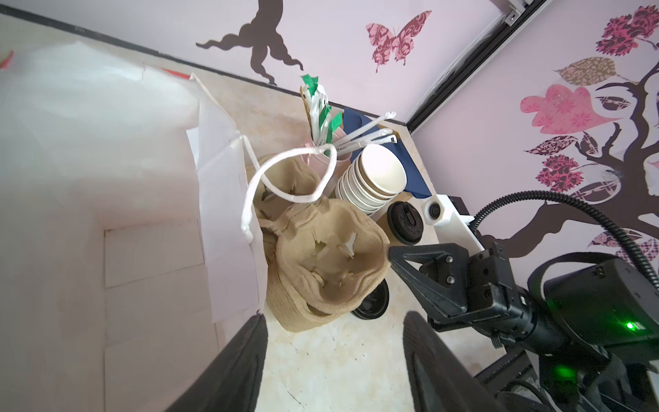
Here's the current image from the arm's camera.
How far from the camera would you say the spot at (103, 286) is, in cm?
28.7 cm, roughly.
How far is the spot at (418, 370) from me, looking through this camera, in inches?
3.2 in.
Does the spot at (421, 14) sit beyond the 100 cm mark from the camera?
nope
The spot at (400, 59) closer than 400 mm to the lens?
nope
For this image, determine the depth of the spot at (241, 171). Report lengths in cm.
Looks like 16.6 cm.
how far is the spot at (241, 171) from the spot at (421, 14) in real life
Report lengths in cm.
Roughly 69.5 cm.
